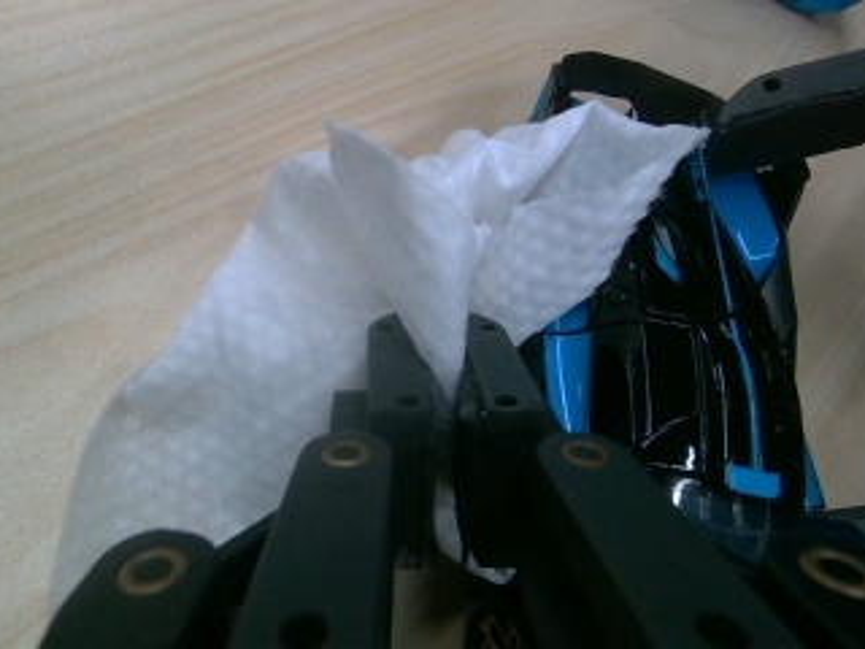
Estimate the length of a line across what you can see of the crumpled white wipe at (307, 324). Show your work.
Real size ≈ 10.9 cm
Edges: (68, 506), (601, 103)
Apparent size = √((601 - 68)² + (506 - 103)²) = 668 px
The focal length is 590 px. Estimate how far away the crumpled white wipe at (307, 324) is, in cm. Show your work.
Depth = focal length · real size / apparent size = 590 · 10.9 / 668 = 9.6 cm
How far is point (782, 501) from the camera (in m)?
0.095
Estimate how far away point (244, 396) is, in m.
0.093
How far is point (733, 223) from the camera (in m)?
0.129
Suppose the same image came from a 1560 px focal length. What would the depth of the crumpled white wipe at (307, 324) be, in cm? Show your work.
Depth = focal length · real size / apparent size = 1560 · 10.9 / 668 = 25.5 cm
